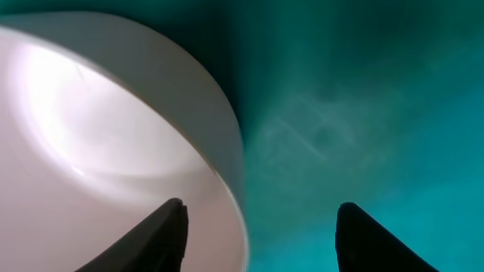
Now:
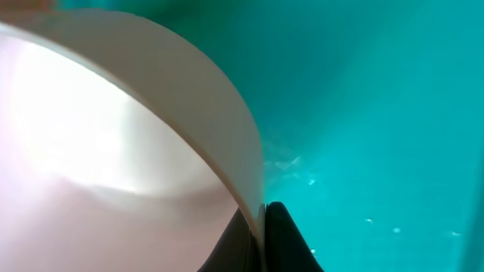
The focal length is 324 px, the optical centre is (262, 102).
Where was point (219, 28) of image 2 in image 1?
out of view
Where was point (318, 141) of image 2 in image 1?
[347, 170]
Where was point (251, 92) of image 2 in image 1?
[222, 83]
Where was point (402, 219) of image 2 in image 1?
out of view
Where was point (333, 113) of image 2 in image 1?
[379, 127]
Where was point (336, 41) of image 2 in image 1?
out of view
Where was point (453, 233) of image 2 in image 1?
out of view
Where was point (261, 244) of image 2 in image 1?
on the gripper
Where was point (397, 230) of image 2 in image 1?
out of view
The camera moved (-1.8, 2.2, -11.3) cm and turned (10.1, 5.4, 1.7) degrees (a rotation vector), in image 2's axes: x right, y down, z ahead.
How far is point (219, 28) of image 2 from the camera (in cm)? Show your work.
Same point in image 1: out of view, so can't triangulate
Depth by eye: about 21.7 cm
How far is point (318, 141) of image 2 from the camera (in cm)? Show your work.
Same point in image 1: (347, 170)
Lens distortion: small
Corrected for the turn = (347, 170) rotated by (-10.1, -5.4, -1.7) degrees = (322, 228)
Shift in y = 228 - 141 = 87 px
Pixels from centre = 228 - 102 = 126 px
Depth = (focal length * move down - pixels from centre * move ahead) / shift = (324 * 2.2 - 126 * (-11.3)) / 87 = (712.8 - (-1423.8)) / 87 = 2136.6 / 87 = 24.6 cm
